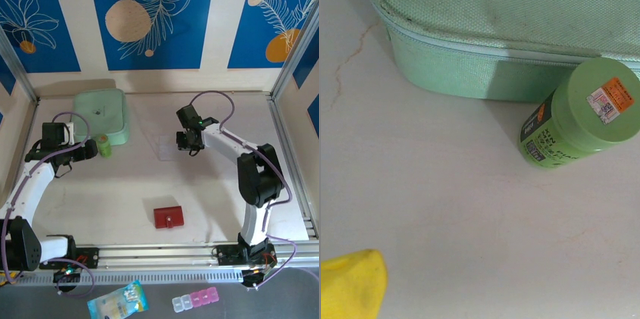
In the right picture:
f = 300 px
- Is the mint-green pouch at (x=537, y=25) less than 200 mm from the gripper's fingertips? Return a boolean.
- true
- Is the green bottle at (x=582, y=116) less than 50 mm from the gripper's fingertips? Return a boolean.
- false
